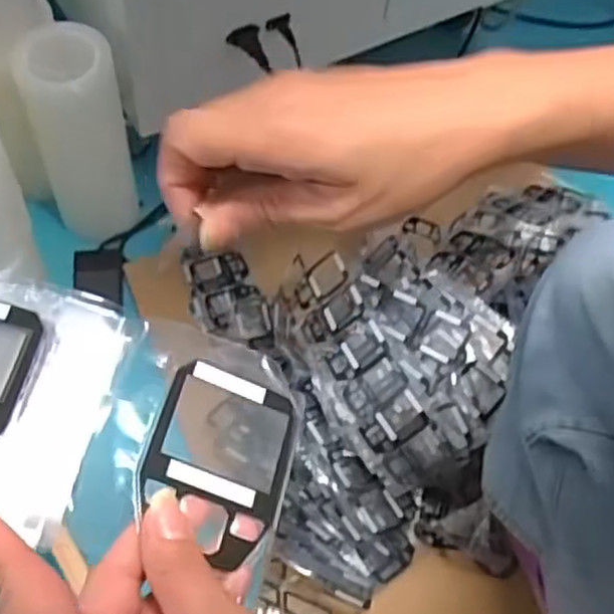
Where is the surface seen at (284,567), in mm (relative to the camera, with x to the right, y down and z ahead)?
(-24, 290, 809)

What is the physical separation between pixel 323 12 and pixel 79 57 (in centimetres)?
34.3

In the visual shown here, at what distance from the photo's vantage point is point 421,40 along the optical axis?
1.223 meters

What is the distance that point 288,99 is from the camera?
0.966ft

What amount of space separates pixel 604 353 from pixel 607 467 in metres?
0.099

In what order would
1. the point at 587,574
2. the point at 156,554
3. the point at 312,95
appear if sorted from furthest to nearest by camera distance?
1. the point at 587,574
2. the point at 312,95
3. the point at 156,554

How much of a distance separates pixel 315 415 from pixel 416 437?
0.127 meters

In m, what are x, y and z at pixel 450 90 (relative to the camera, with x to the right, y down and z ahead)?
(0.057, -0.085, 0.312)

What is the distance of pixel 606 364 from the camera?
1.827ft

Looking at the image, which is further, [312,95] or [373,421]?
[373,421]

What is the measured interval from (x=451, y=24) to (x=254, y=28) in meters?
0.380

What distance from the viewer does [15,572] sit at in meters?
0.220

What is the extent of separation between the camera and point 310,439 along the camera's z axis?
87.8cm

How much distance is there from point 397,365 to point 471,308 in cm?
10.5

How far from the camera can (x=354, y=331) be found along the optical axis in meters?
0.913

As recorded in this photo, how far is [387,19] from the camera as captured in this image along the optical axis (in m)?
1.104

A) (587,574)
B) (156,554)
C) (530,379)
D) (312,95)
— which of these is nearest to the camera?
(156,554)

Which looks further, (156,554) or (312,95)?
(312,95)

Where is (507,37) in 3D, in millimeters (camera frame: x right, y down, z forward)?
(336, -450, 1336)

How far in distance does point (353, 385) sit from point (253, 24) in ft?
1.615

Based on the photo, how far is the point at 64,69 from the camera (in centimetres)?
85.2

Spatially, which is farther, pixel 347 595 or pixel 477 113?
pixel 347 595

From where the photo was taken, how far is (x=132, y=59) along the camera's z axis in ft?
3.294
